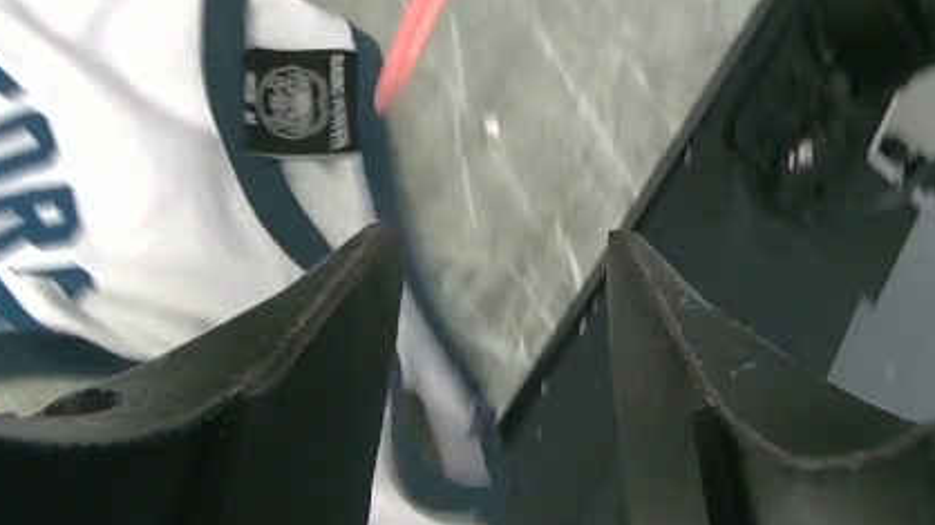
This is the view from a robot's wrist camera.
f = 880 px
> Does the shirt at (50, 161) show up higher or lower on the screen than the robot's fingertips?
higher
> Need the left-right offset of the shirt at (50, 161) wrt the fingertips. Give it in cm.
left 15.0 centimetres
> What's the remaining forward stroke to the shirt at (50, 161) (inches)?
approximately 3.5 inches
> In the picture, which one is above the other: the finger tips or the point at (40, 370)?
the finger tips
